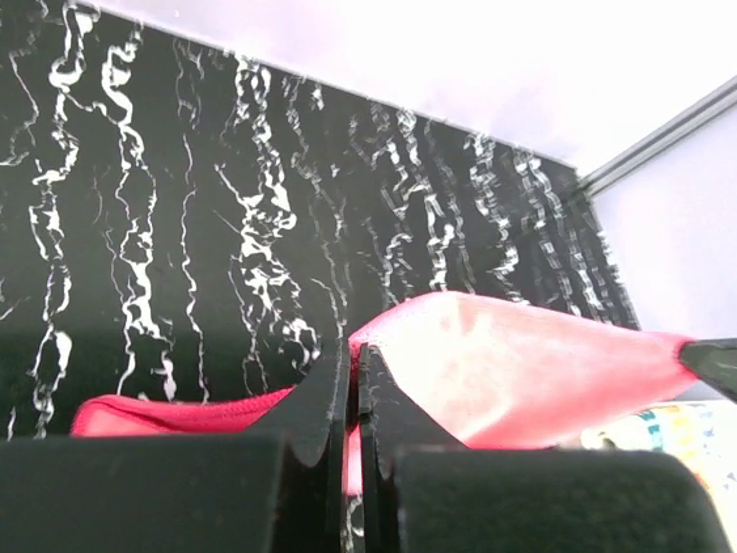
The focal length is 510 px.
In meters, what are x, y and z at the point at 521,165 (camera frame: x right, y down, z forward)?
(0.235, -0.169, 0.790)

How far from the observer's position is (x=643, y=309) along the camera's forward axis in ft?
2.636

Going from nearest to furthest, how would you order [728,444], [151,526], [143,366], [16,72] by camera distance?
1. [151,526]
2. [143,366]
3. [16,72]
4. [728,444]

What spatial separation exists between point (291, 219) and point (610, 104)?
0.540m

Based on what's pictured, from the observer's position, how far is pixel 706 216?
0.781m

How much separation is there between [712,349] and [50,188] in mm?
458

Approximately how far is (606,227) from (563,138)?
0.200 m

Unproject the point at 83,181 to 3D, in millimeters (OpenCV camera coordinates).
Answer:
(-226, -75, 400)

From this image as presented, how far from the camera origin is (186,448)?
33 mm

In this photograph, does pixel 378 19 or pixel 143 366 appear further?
pixel 378 19

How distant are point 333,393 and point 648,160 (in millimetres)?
919

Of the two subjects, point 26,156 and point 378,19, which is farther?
point 378,19

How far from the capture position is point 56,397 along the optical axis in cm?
32.6

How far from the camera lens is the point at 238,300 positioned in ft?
1.408

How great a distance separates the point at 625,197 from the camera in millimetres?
889

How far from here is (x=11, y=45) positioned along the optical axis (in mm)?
419

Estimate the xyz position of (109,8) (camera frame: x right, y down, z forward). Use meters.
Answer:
(-0.247, -0.255, 0.488)

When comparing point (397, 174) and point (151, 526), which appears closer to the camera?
point (151, 526)

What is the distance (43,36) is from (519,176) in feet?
1.995

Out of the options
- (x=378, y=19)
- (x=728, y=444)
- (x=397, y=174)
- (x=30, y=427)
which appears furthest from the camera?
(x=728, y=444)

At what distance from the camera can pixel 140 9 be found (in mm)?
498

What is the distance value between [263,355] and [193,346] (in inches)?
2.28

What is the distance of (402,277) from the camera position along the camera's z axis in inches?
21.48
